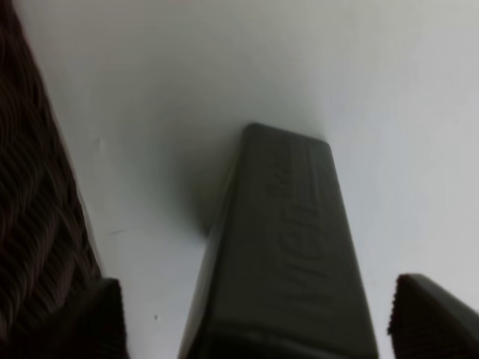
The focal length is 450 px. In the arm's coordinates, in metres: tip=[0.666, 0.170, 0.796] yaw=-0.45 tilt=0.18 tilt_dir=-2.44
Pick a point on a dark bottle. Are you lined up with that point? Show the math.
Dark bottle: at (284, 247)
Going straight down, the gripper lands at: (262, 177)
Gap right in the image ≈ 0.007 m
Gap up in the image ≈ 0.025 m, after correcting for the viewing angle (in raw pixels, the point is below the landing spot)
Image right, in the arm's axes = (cos(yaw), sin(yaw)) = (cos(-0.45), sin(-0.45)) = (0.900, -0.435)
Image up, in the arm's axes = (-sin(yaw), cos(yaw)) = (0.435, 0.900)
Move = gap right × image right + gap up × image up = 0.007 × (0.900, -0.435) + 0.025 × (0.435, 0.900) = (0.017, 0.019) m
New position = tip + move = (0.666, 0.170) + (0.017, 0.019) = (0.683, 0.189) m
Length of the move = √(0.017² + 0.019²) = 0.025 m
Lined up (within 0.02 m)? 0.025 ≥ 0.02, so no
